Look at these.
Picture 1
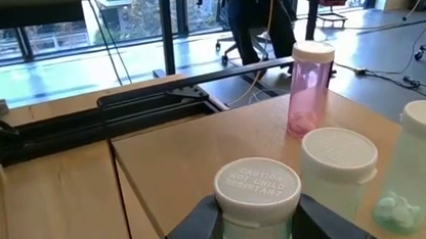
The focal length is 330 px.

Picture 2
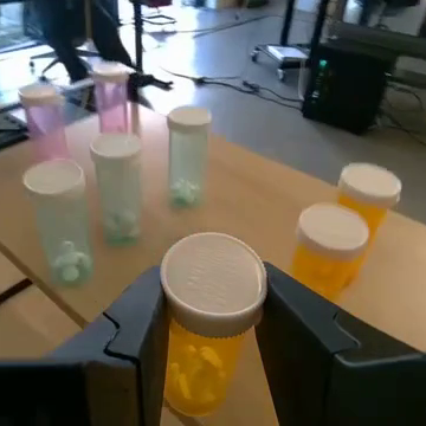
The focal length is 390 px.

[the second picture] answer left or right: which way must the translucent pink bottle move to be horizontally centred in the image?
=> Right
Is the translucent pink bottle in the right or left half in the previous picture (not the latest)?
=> Right
